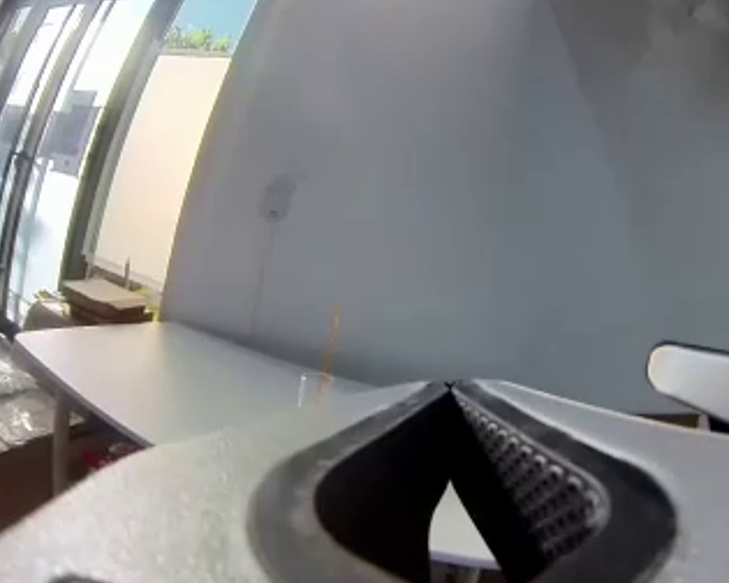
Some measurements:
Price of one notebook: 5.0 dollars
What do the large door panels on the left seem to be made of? They seem to be made of glass set in dark frames.
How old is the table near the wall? Can't tell from the photo.
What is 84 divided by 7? 12
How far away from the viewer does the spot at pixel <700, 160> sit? 89.8 cm.
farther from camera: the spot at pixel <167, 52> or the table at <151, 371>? The spot at pixel <167, 52>.
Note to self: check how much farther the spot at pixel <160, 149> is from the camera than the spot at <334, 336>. 48.1 cm.
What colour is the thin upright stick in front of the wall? The thin stick is orange.
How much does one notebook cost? 5.0 dollars
